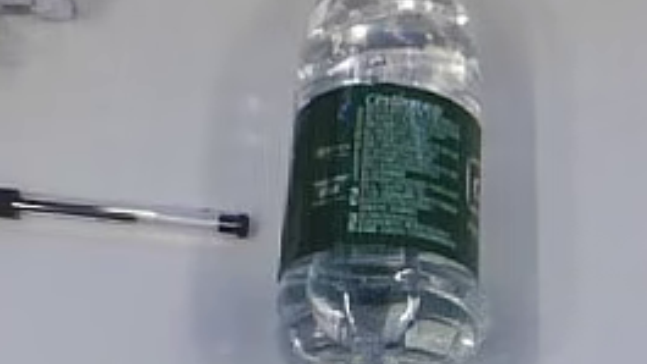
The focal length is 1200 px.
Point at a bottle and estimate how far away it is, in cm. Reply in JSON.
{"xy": [384, 311], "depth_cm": 33.4}
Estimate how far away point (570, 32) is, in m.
0.42
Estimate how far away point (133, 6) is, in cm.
45.3
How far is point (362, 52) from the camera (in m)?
0.36
